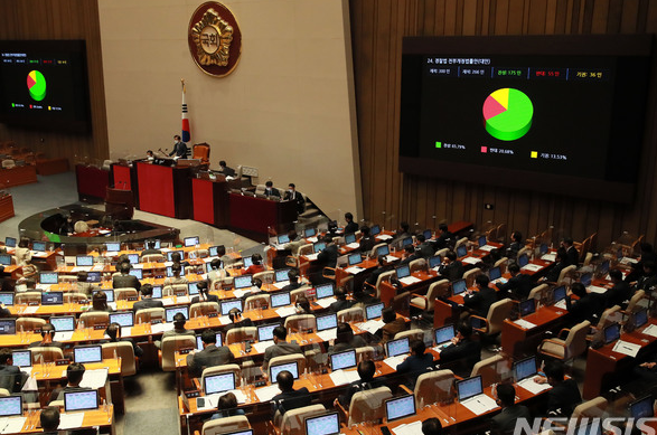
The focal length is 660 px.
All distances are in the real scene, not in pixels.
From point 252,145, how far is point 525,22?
27.3ft

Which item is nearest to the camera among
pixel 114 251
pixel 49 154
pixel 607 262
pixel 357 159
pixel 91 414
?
pixel 91 414

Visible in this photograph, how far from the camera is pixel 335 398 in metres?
7.42

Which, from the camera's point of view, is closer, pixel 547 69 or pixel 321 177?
pixel 547 69

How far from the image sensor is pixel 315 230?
14871 millimetres

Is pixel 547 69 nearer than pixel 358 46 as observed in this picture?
Yes

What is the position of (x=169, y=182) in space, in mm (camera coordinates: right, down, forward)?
(-4299, -938, 17830)

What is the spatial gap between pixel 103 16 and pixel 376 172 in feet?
34.9

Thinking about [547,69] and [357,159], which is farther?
[357,159]

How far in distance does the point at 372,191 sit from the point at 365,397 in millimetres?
10608

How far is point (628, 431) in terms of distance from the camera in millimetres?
6465

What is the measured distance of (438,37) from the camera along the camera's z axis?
1465 centimetres

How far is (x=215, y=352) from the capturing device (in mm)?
7980

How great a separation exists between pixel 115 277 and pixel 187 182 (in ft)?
22.4

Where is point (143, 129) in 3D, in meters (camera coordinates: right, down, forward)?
(-5.91, -2.83, 21.10)

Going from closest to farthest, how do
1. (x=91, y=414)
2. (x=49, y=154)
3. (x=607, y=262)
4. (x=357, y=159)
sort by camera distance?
(x=91, y=414) → (x=607, y=262) → (x=357, y=159) → (x=49, y=154)

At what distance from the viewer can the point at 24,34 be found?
946 inches

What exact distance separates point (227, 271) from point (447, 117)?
6.06 m

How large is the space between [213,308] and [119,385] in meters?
2.04

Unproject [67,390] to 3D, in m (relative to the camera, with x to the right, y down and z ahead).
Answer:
(-2.78, 1.85, 7.00)

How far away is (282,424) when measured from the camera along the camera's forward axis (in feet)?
21.1

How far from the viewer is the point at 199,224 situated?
57.9ft

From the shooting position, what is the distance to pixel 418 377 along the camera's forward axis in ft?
24.0
